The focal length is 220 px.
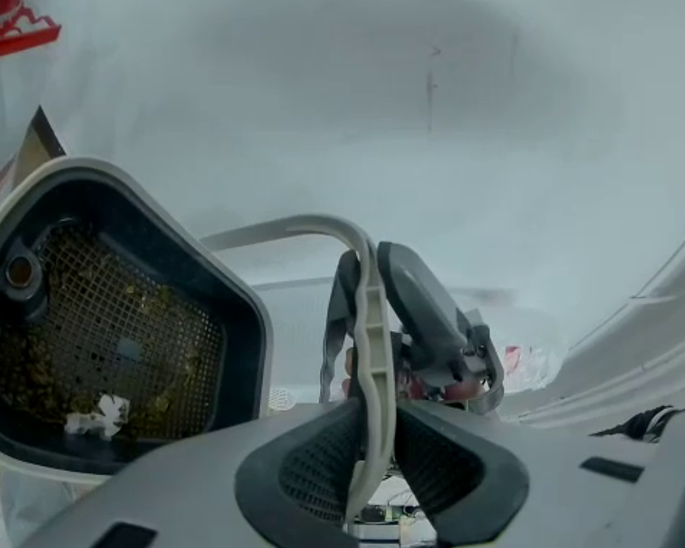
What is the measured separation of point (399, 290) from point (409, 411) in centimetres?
6.4

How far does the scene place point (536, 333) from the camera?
1.427 ft

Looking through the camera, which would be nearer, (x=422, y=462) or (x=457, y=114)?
(x=422, y=462)

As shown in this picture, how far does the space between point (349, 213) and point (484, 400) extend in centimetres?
40.0

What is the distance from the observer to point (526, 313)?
47.1cm

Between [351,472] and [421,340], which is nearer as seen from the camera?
[351,472]

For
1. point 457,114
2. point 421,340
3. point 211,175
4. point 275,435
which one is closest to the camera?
point 275,435

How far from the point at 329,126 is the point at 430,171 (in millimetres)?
191

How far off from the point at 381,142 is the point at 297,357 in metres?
0.496

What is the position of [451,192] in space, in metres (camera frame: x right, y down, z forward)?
(0.210, -0.165, 0.386)

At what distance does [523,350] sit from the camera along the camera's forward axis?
0.432 m

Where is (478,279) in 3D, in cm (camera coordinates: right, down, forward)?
(37.7, 0.7, 53.1)

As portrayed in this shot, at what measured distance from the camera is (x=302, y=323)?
0.532 m

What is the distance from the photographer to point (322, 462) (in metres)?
0.069

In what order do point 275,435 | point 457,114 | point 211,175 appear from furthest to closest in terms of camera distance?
point 211,175 → point 457,114 → point 275,435

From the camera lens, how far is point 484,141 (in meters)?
0.305

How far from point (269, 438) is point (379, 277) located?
9.4cm

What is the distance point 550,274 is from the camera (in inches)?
17.50

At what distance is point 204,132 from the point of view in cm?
32.7

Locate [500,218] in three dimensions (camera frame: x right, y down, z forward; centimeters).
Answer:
(34.3, -13.2, 40.3)

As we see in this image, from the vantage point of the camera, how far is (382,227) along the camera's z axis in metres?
0.465

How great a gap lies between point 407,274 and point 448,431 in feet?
0.257

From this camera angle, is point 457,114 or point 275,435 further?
point 457,114
